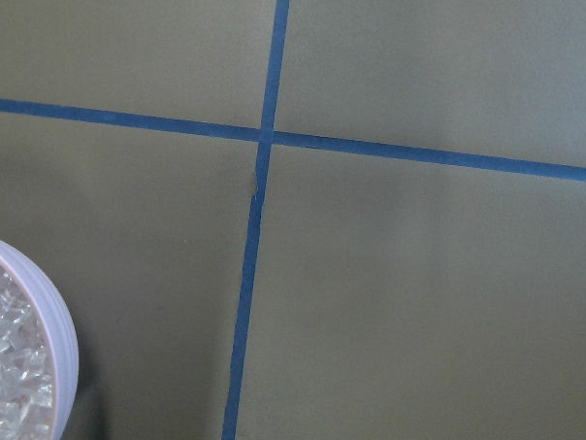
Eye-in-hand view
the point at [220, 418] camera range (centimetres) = 34
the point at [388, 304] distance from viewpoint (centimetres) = 34
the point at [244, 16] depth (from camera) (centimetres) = 34
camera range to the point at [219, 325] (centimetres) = 34
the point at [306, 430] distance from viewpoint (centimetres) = 34
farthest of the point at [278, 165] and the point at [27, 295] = point at [278, 165]
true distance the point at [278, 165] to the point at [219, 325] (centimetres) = 13
